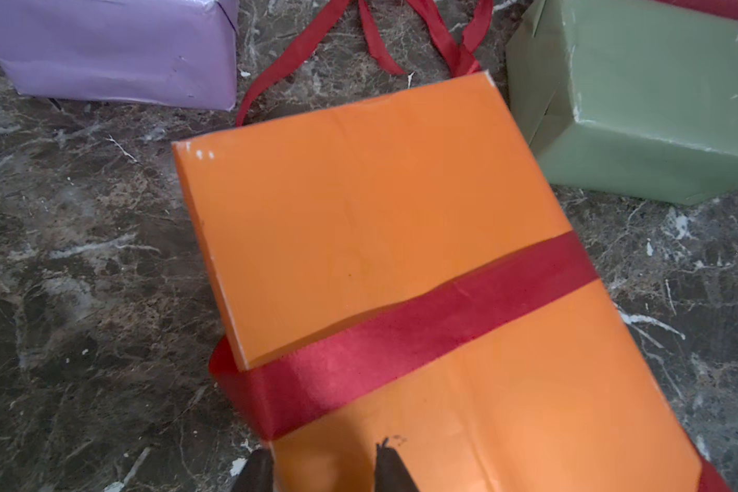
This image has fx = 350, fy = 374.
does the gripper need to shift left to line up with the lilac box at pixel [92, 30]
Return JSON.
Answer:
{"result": true}
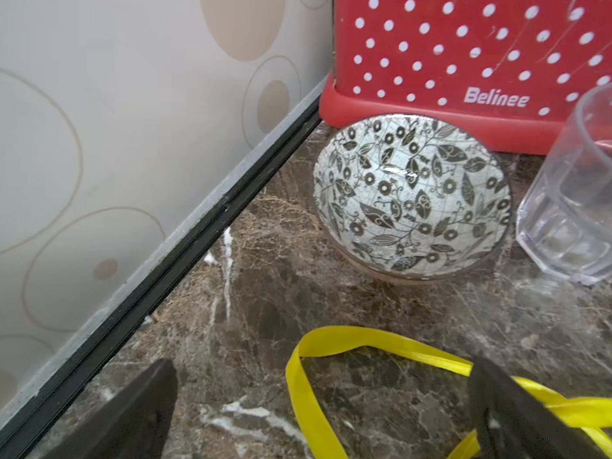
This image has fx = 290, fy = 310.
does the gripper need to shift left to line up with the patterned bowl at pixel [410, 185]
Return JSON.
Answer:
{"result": false}
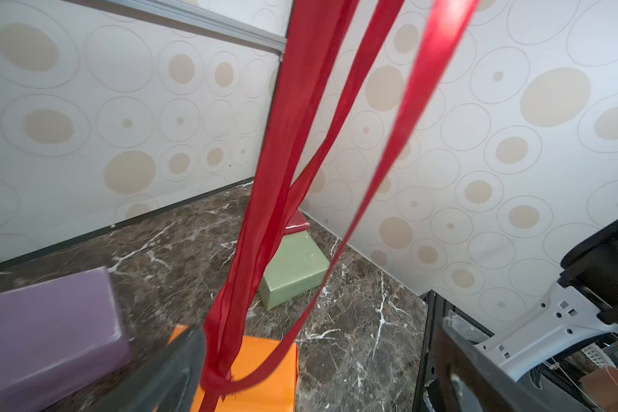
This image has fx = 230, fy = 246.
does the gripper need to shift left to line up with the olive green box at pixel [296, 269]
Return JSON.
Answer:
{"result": true}
